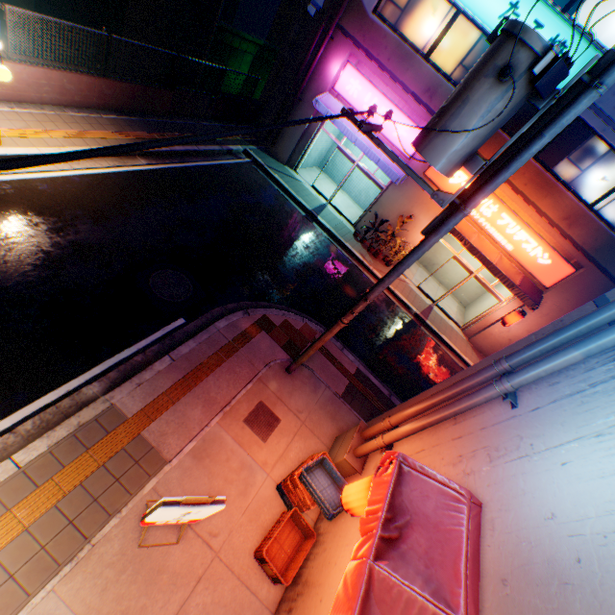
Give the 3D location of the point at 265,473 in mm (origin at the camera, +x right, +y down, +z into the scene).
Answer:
(-841, 3333, 6184)

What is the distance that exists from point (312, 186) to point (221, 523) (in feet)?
48.6

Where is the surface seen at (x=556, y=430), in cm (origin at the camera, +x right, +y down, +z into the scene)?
(283, 139, 349)

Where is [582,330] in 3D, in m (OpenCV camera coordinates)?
(3.57, 0.29, 3.99)

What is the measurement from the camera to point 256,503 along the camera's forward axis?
5.77 m

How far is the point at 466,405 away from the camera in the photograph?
4.67 metres

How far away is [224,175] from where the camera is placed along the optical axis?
1250 cm

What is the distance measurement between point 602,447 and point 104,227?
32.8 feet

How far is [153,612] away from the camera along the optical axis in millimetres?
4246

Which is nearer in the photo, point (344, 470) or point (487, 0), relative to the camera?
point (344, 470)

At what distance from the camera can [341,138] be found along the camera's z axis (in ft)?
56.3

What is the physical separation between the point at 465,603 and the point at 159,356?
6223 millimetres

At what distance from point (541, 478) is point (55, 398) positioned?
277 inches

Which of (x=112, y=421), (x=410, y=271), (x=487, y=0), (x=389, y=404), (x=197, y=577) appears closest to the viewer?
(x=197, y=577)

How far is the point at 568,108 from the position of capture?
370cm

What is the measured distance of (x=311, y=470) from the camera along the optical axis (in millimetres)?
6082

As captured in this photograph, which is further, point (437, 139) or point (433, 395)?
point (433, 395)

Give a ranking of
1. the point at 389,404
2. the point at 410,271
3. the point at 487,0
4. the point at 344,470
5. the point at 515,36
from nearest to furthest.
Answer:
the point at 515,36, the point at 344,470, the point at 389,404, the point at 487,0, the point at 410,271

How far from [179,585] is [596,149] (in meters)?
16.8

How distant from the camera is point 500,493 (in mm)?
3441

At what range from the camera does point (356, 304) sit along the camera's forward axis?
6195 mm

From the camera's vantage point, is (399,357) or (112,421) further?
(399,357)

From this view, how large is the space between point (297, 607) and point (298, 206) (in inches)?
531
